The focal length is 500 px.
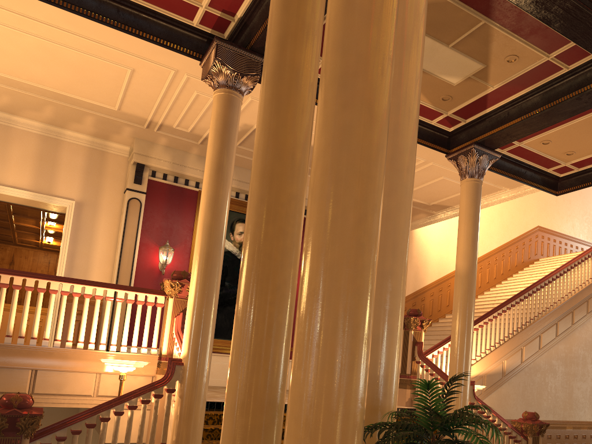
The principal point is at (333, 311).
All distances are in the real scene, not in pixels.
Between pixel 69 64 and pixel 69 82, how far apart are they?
23.7 inches

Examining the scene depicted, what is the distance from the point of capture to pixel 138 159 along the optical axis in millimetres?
9950

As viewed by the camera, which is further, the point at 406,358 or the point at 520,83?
the point at 406,358

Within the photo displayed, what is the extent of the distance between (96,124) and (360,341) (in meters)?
9.42

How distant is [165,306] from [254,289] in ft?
15.3

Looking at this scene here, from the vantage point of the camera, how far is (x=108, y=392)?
6558mm

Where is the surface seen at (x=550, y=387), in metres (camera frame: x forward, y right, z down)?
(11.18, 4.81, 1.68)

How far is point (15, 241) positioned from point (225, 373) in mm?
7373

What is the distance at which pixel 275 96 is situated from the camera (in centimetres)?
300

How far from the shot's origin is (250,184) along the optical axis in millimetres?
3031

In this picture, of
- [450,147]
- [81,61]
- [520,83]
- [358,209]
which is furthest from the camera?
[450,147]

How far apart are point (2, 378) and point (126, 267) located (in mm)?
4337

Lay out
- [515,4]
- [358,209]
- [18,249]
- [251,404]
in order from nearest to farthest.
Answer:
[358,209], [251,404], [515,4], [18,249]

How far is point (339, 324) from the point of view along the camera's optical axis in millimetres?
2122

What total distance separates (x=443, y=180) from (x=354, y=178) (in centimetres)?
925

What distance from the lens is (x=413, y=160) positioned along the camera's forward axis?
348 cm

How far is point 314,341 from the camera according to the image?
2.13 metres

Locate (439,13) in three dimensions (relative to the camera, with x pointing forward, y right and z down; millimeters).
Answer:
(5734, 1140, -3399)

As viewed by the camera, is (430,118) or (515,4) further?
(430,118)

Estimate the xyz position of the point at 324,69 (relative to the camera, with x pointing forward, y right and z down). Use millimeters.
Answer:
(2345, -70, -1131)

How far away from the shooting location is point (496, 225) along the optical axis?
16.1 meters

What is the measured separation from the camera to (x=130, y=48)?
7.03 metres

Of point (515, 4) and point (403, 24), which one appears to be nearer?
point (403, 24)
